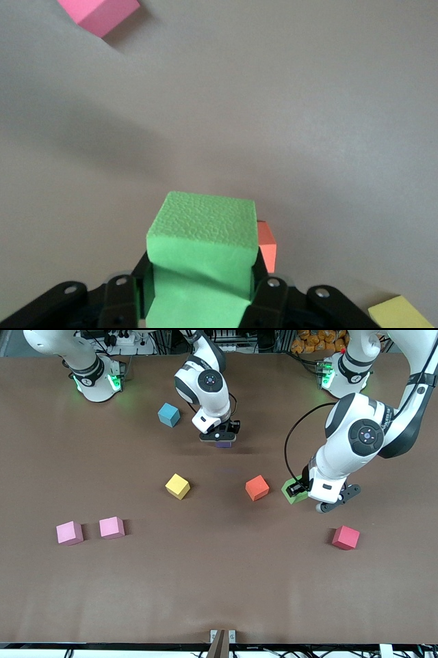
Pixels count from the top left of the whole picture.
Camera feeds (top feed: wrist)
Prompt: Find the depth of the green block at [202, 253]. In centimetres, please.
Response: About 13.6 cm.

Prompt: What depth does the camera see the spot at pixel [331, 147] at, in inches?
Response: About 13.9 in.

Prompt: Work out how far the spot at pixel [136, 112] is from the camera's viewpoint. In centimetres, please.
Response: About 32.7 cm.

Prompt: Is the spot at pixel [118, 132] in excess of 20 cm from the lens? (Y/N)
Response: Y.

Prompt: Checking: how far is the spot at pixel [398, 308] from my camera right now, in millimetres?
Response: About 408 mm.

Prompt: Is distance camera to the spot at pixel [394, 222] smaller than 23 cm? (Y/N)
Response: N.

